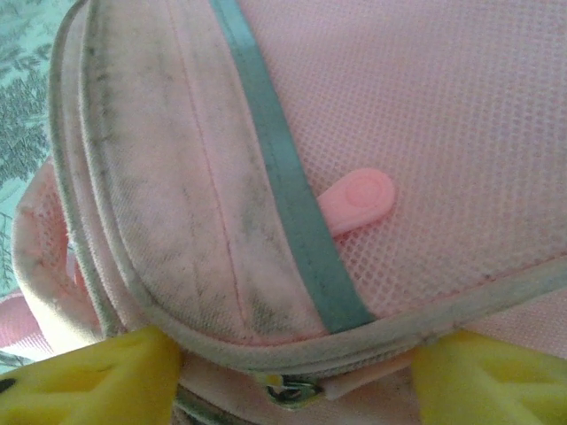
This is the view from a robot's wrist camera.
Prompt: Please tell me the depth of the spot at (x=273, y=259) as seen from the camera. Give it in cm. Just the number.
Response: 8

Prompt: How far from the camera would you say the spot at (x=492, y=360) is? Give it in cm. Just the number.
Response: 7

Prompt: If I'm looking through this camera, how far away is the spot at (x=473, y=173)? Give it in cm. Just the number.
Response: 8

